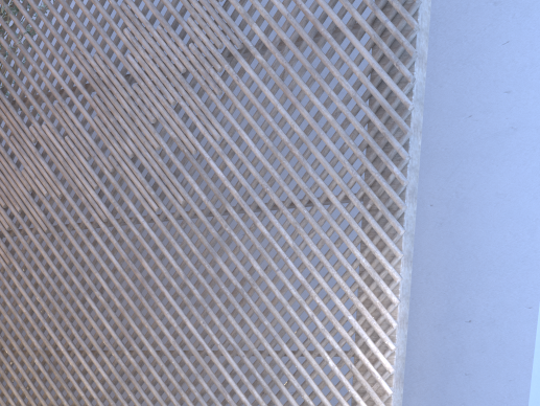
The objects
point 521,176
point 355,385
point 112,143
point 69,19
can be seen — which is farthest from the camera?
point 69,19

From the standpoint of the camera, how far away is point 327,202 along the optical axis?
515 centimetres

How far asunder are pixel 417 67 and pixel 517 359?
5.33 feet

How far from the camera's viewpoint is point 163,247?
5.60 m

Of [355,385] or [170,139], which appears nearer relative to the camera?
[355,385]

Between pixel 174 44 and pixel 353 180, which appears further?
pixel 174 44

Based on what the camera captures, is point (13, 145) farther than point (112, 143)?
Yes

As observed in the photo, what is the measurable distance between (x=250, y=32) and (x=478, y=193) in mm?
1541

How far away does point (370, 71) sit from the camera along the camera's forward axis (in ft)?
16.7

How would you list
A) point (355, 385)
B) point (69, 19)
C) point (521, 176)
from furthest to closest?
point (69, 19), point (521, 176), point (355, 385)

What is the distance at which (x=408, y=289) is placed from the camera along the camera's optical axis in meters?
4.87

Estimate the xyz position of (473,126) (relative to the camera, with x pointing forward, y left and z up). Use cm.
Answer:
(576, -118, 39)

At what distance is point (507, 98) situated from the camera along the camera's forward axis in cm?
566

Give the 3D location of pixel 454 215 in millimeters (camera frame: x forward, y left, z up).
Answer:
(5721, -1110, -70)

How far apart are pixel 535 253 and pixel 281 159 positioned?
153cm

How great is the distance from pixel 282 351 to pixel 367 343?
567 millimetres

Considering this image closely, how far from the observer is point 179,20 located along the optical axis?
5760mm

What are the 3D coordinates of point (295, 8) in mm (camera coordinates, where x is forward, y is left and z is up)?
(5402, -129, 896)

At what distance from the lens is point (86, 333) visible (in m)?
5.86

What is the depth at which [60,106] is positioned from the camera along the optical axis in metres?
6.24

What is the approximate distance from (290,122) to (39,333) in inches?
87.6

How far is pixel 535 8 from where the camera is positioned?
18.6 feet

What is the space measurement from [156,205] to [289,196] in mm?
946
